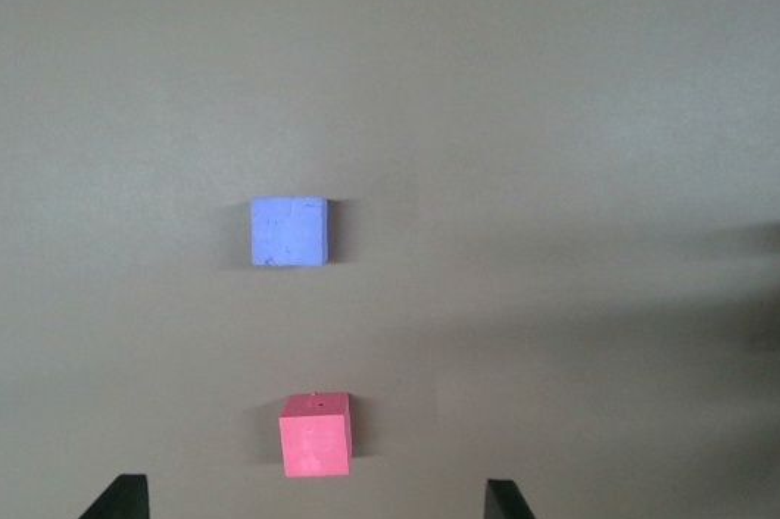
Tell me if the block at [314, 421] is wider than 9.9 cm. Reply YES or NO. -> NO
